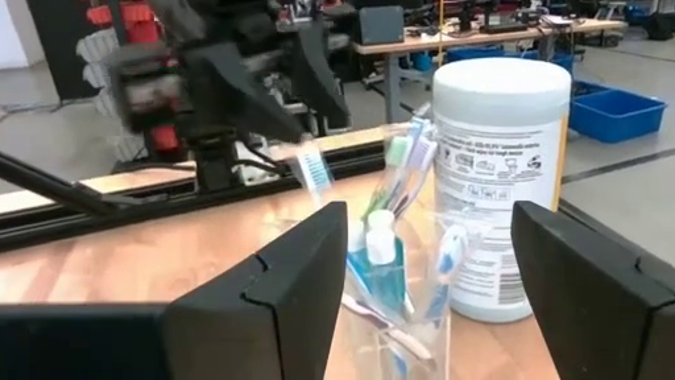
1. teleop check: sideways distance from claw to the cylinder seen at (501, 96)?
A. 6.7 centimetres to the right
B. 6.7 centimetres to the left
A
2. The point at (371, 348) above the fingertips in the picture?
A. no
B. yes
A
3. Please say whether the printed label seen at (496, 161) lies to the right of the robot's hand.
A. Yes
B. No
A
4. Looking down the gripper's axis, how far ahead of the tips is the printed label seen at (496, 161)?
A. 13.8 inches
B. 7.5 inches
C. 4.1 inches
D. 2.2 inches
B
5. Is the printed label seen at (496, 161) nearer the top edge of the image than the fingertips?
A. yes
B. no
A
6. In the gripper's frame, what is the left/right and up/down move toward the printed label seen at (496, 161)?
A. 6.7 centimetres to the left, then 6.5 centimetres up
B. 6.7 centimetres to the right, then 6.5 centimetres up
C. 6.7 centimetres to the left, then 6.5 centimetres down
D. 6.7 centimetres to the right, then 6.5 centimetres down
D
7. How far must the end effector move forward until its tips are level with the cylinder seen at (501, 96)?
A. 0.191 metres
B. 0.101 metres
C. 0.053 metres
A
